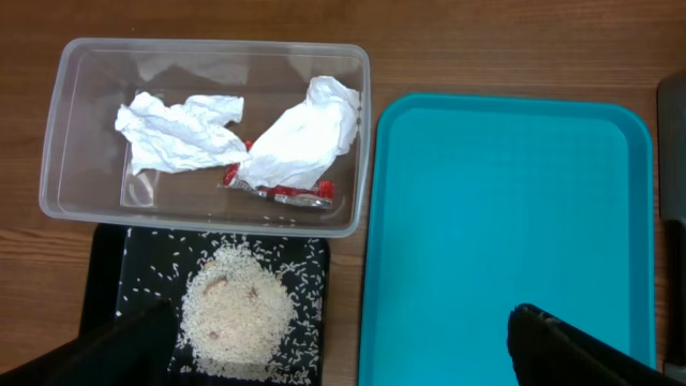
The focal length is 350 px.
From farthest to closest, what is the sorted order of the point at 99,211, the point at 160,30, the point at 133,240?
the point at 160,30 → the point at 133,240 → the point at 99,211

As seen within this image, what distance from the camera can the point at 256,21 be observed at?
0.455 metres

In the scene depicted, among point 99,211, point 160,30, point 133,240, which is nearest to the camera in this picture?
point 99,211

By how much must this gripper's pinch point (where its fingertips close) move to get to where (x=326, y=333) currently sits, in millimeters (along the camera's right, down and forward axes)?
(-20, 127, 303)

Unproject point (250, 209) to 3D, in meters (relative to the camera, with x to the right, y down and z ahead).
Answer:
(-0.114, 0.019, 0.421)

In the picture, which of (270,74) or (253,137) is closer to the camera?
(270,74)

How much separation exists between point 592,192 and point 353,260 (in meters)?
0.283

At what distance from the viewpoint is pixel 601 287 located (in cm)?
38.0

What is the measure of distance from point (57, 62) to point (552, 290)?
689mm

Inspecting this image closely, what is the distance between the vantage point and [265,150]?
16.00 inches

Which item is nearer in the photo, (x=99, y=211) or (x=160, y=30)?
(x=99, y=211)

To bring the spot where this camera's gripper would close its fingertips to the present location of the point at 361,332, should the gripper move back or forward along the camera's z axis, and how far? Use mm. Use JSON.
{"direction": "forward", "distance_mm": 290}

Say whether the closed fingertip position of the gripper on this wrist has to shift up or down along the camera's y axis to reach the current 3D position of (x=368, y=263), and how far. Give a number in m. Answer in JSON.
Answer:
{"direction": "down", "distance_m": 0.045}

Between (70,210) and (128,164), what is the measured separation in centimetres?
10.6

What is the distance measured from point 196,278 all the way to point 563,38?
0.531 m

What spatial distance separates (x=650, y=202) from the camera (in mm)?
373

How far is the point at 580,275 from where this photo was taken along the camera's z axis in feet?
1.259

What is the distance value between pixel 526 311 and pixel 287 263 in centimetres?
34.4

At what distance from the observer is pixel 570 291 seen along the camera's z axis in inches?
15.06

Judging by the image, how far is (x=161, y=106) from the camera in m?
0.431

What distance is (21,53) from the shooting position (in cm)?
47.5

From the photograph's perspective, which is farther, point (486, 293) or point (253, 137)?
point (253, 137)

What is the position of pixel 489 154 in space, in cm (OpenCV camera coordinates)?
(17.0, -4.5, 40.7)

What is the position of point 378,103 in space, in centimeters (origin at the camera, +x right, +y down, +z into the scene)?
(4.2, -11.1, 42.8)

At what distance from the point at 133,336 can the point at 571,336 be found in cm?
9.5

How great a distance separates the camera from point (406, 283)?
1.302ft

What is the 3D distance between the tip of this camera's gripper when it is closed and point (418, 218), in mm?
321
